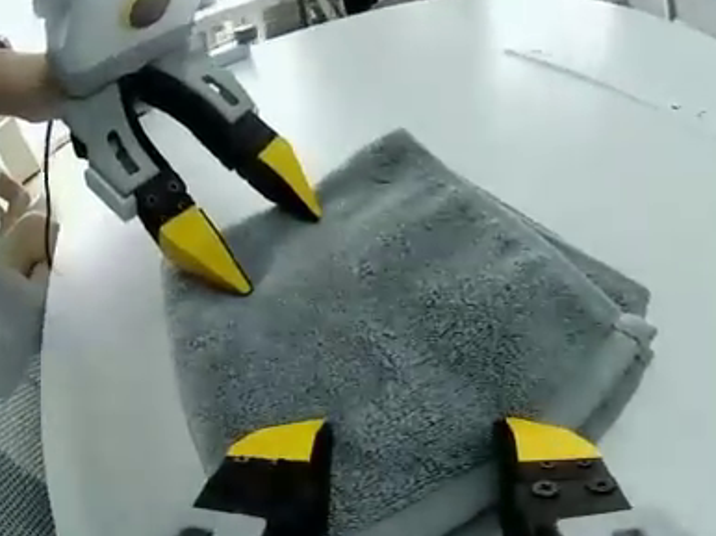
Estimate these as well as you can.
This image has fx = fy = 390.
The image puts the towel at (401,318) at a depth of 14.7 centimetres.
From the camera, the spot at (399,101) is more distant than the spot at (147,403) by 17.5 centimetres.
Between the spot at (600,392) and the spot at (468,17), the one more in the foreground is the spot at (600,392).
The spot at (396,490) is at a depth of 10.4 centimetres.
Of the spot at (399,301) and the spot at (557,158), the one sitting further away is the spot at (557,158).
